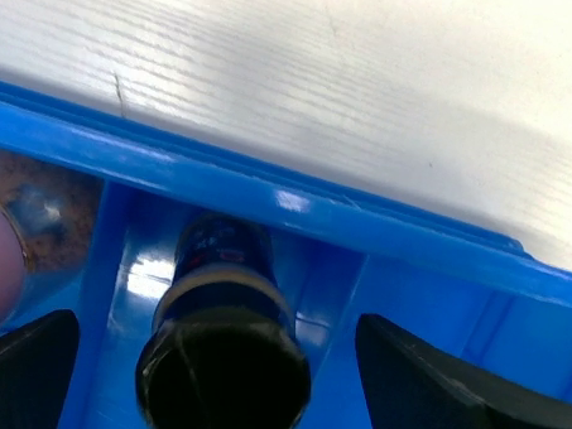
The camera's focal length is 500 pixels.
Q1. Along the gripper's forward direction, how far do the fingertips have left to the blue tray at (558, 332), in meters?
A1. 0.011 m ahead.

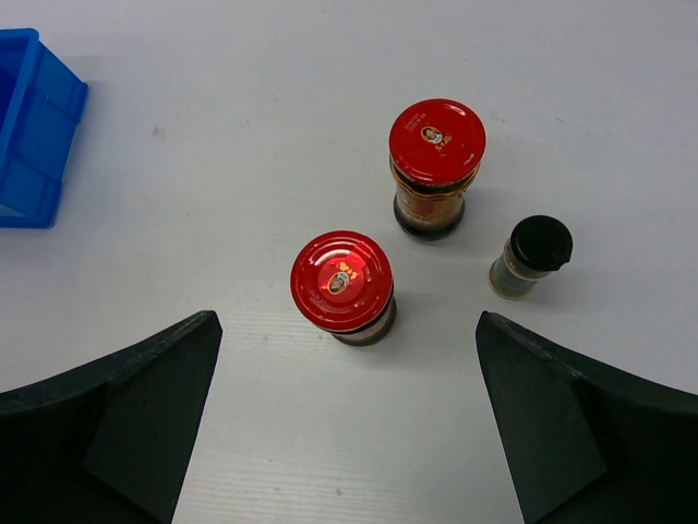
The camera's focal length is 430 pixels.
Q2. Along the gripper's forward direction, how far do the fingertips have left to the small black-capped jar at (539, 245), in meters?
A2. 0.118 m ahead.

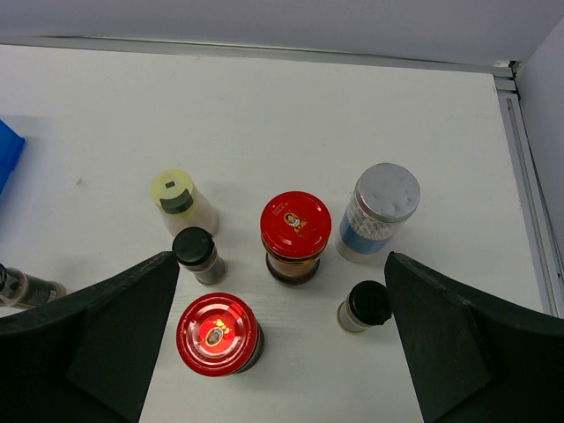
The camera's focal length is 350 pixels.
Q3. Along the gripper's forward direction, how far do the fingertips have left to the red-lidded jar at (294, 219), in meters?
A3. 0.120 m ahead.

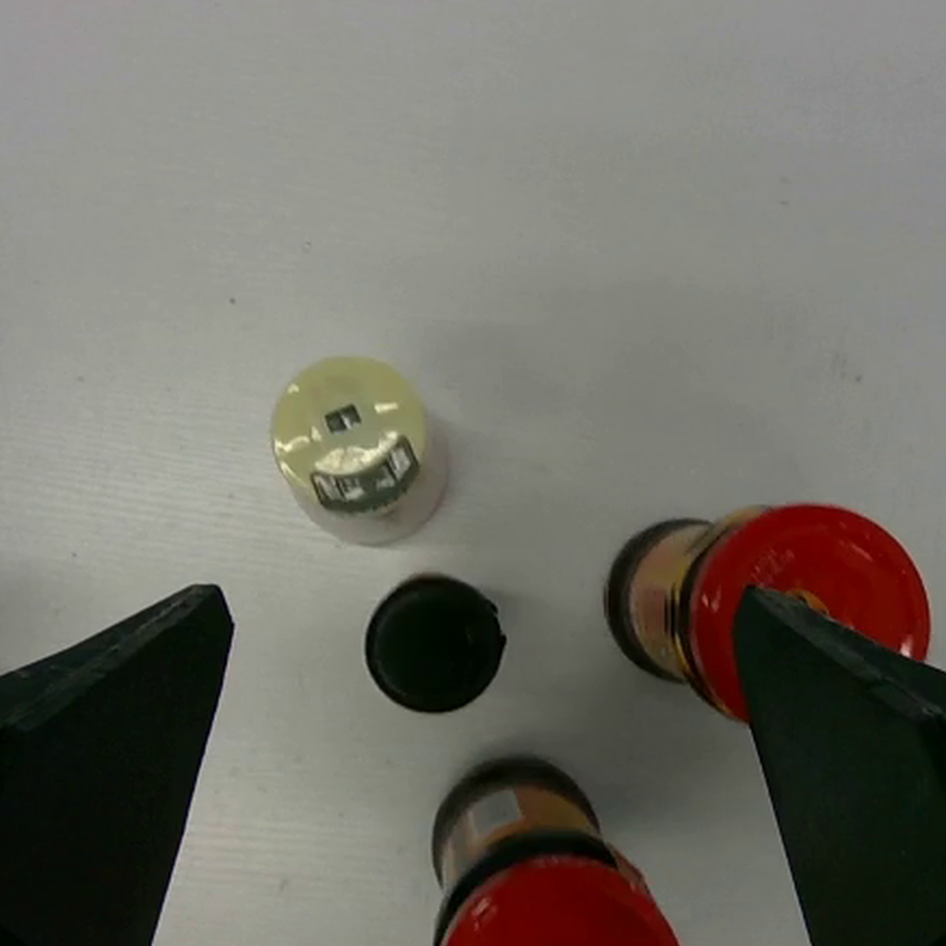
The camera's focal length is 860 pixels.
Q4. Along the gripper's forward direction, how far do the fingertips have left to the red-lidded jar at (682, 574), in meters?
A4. 0.059 m ahead.

